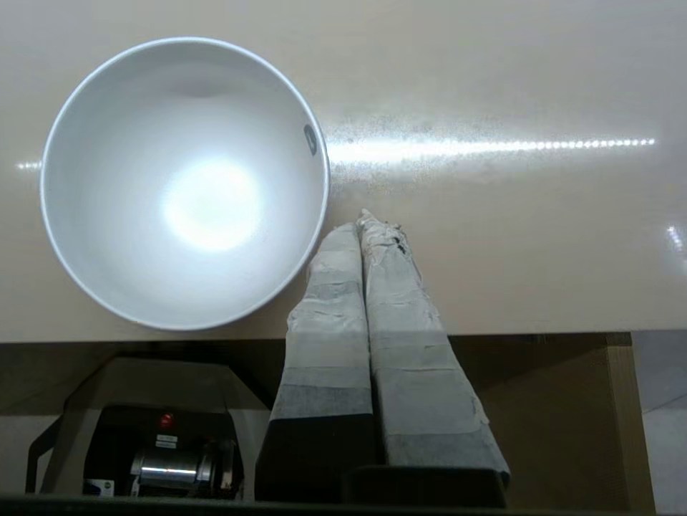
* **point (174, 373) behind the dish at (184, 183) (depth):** 732 mm
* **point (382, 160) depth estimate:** 237 mm
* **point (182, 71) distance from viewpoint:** 196 mm
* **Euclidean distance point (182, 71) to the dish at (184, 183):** 54 mm
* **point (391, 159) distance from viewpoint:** 237 mm
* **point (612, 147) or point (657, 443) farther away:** Point (657, 443)
